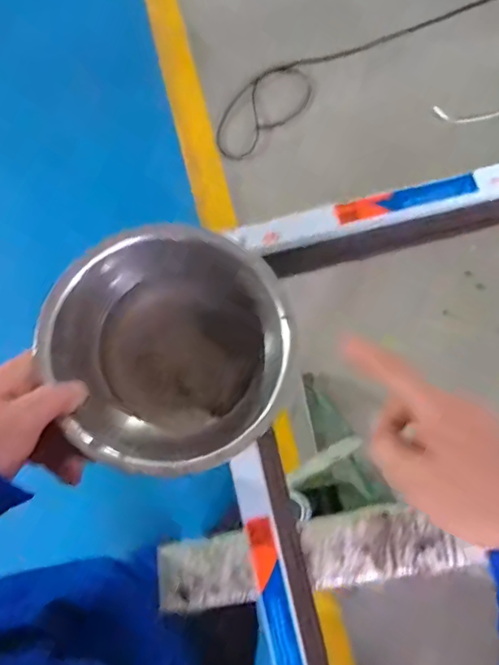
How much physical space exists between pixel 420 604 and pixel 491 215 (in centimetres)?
103.3

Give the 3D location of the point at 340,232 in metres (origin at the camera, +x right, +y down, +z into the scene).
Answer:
(0.098, -0.108, 0.549)

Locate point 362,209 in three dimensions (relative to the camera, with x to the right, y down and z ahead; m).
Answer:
(0.121, -0.132, 0.546)

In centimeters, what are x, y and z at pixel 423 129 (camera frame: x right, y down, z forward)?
(59.3, -69.0, 173.0)

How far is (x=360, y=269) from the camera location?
1461 mm

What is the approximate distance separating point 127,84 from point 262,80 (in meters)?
0.67

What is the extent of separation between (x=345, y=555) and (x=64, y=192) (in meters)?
1.82

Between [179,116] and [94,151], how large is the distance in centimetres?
51.0

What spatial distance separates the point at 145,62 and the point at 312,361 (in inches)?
54.79

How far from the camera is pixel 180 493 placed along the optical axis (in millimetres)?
769

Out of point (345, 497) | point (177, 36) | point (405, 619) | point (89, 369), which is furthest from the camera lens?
point (177, 36)

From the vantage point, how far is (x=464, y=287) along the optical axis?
135.5cm

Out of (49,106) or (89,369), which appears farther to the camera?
(49,106)

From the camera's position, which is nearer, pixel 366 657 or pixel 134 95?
pixel 366 657

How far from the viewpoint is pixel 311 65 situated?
1609 mm

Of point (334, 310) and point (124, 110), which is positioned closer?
point (334, 310)

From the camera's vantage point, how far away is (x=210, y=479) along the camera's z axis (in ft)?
2.54

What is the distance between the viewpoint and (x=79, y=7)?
1741 mm

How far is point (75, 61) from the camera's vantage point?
1807 mm

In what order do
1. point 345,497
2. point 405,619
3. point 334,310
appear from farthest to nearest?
point 334,310 → point 405,619 → point 345,497

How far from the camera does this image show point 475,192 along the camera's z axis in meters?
0.55

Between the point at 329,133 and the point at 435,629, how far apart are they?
1.49m

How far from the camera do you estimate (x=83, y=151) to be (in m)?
1.94
